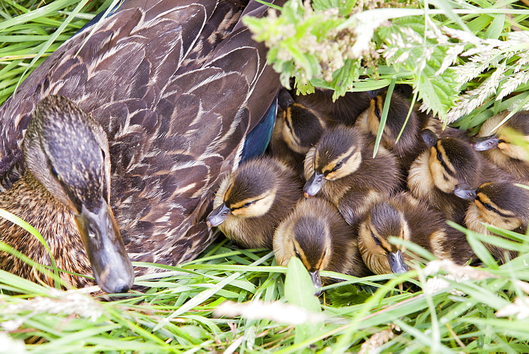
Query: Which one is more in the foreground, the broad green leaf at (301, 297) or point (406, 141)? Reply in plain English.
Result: Depth-wise, of the broad green leaf at (301, 297) and point (406, 141), the nearer is the broad green leaf at (301, 297).
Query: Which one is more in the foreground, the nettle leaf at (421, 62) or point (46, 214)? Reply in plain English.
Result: Depth-wise, of the nettle leaf at (421, 62) and point (46, 214), the nearer is the nettle leaf at (421, 62).
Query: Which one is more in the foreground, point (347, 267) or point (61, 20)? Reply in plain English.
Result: Depth-wise, of point (347, 267) and point (61, 20), the nearer is point (347, 267).
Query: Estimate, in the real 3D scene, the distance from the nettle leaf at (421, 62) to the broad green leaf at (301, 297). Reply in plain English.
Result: The actual distance between the nettle leaf at (421, 62) and the broad green leaf at (301, 297) is close to 13.6 centimetres.
